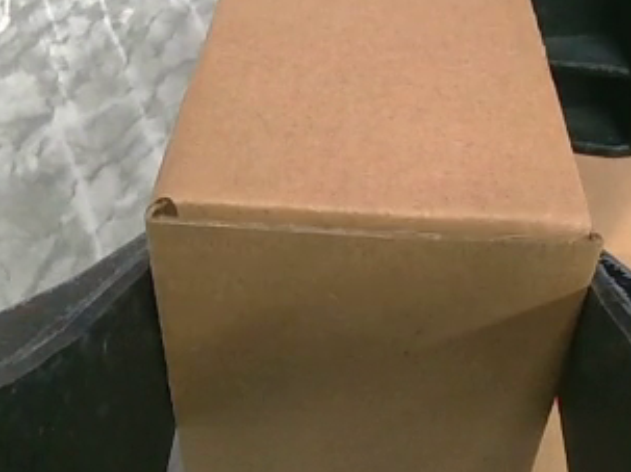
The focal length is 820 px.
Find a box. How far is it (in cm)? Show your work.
Location: (373, 242)
Endpoints: (150, 243), (596, 243)
Span in pixels = 596 - 150 = 446 px
Physical span: about 5.6 cm
Depth = focal length * physical span / span in pixels = 820 * 5.6 / 446 = 10.3 cm
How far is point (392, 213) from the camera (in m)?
0.098
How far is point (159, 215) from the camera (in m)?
0.102
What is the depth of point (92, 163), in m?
0.271
